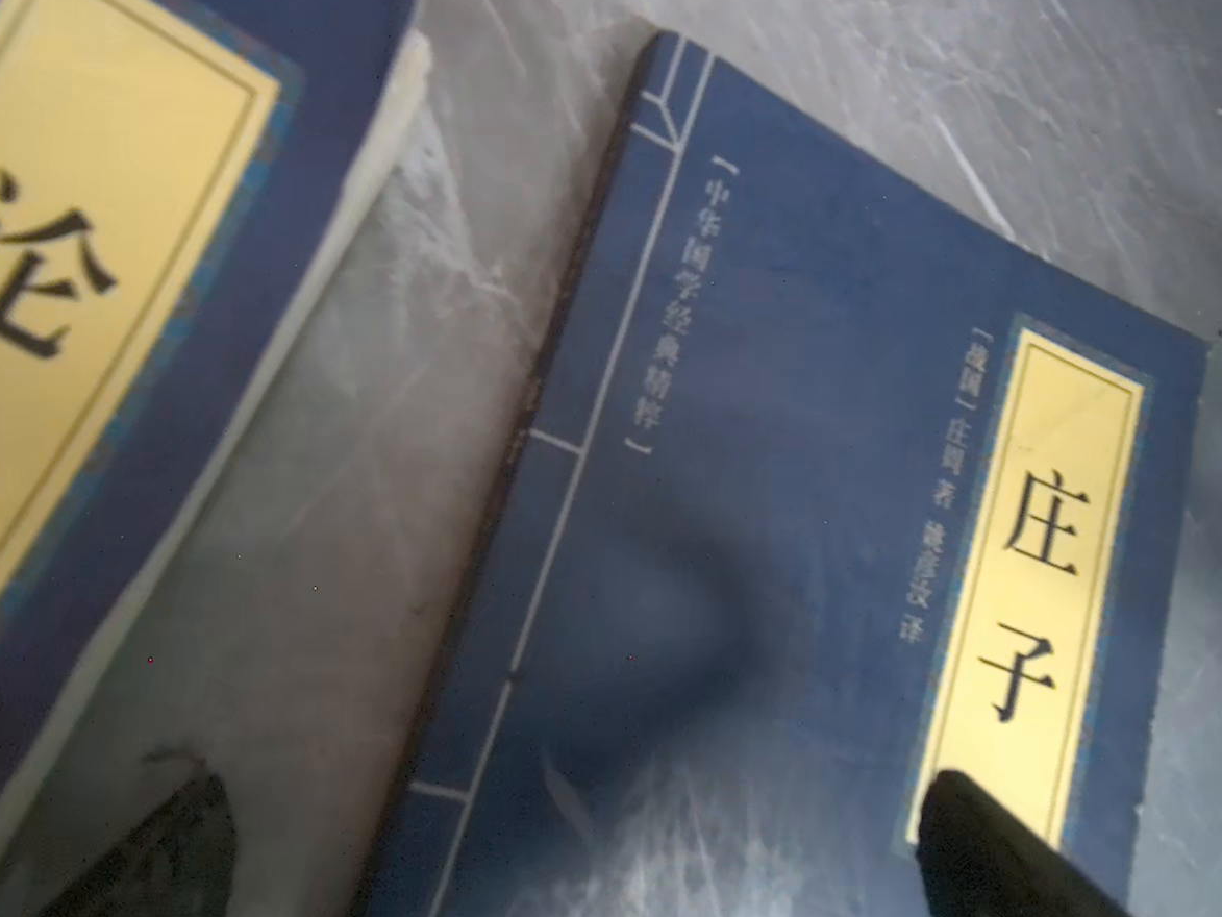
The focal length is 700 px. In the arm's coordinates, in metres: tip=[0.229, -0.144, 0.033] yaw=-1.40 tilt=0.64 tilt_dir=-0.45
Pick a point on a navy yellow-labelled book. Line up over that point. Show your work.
Navy yellow-labelled book: at (824, 572)
Going straight down, the gripper lands at: (552, 773)
Gap right in the picture ~ 0.050 m
Gap up in the picture ~ 0.025 m
Picture right, in the arm's axes = (cos(yaw), sin(yaw)) = (cos(-1.40), sin(-1.40)) = (0.170, -0.985)
Picture up, in the arm's axes = (-sin(yaw), cos(yaw)) = (0.985, 0.170)
Move = gap right * picture right + gap up * picture up = 0.050 * (0.170, -0.985) + 0.025 * (0.985, 0.170) = (0.033, -0.045) m
Target = tip + move = (0.229, -0.144) + (0.033, -0.045) = (0.262, -0.189) m
Length of the move = sqrt(0.033**2 + (-0.045)**2) = 0.056 m
Lined up to begin with (within 0.02 m)? 0.056 >= 0.02, so no
